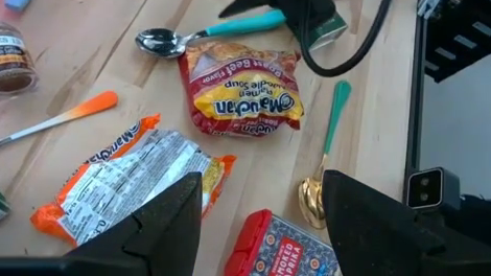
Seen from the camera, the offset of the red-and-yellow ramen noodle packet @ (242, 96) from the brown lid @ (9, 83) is 20 centimeters right, 1 centimeter down and 5 centimeters forward.
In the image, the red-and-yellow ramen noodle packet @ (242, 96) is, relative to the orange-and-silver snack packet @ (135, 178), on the right.
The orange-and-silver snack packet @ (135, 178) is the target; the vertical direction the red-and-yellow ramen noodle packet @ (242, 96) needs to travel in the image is down.
